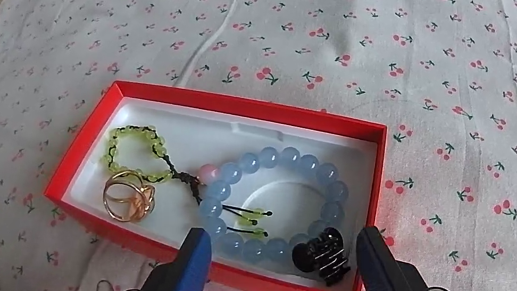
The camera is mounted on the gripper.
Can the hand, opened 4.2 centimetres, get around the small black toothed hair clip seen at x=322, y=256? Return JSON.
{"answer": true}
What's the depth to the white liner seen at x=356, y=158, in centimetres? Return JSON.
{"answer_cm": 17.4}
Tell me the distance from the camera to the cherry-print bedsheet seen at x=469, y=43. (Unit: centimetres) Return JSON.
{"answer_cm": 27.7}
